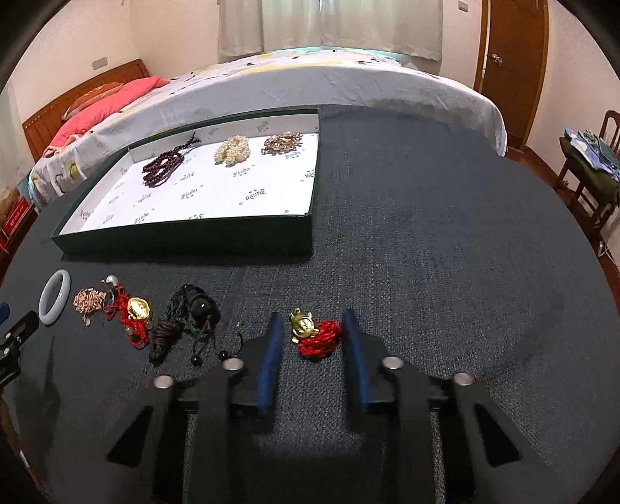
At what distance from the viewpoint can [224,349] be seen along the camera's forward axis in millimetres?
119

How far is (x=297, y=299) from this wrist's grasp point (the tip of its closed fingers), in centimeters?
1.9

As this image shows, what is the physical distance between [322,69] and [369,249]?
16.79 inches

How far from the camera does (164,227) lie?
13.6cm

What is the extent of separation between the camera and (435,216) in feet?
0.58

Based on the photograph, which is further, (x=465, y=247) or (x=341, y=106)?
(x=341, y=106)

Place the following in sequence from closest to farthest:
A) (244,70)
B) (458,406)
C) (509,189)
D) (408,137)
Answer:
(458,406), (509,189), (408,137), (244,70)

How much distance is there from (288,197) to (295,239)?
6.6 centimetres

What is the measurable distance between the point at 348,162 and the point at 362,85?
0.29 m

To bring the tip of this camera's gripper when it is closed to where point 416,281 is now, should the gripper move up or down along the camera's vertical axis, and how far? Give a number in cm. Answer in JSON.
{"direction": "up", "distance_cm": 2.3}

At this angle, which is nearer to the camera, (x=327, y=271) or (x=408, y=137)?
(x=327, y=271)

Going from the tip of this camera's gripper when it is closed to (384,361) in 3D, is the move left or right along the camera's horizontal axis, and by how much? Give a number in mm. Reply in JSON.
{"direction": "right", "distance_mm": 25}

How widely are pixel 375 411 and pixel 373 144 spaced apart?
0.941 feet

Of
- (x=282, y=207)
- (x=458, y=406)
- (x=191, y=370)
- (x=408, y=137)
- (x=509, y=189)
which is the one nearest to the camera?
(x=458, y=406)

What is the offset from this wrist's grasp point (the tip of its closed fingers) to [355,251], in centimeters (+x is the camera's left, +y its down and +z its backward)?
(-2.7, -4.2, -2.9)

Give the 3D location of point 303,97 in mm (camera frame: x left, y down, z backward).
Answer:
(18, -329, -401)

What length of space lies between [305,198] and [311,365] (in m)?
0.13

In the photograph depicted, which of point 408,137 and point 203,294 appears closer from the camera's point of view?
point 203,294

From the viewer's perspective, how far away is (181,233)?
5.54 inches

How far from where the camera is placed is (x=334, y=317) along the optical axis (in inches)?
5.08

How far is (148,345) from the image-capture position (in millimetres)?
119

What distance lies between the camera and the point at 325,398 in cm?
10.2

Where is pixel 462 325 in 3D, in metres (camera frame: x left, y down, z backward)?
(-0.090, 0.039, -0.118)

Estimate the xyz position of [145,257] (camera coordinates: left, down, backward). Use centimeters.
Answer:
(14.1, -0.2, -16.4)

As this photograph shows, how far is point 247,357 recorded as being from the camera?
8.2 centimetres

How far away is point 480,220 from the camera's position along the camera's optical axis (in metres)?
0.17
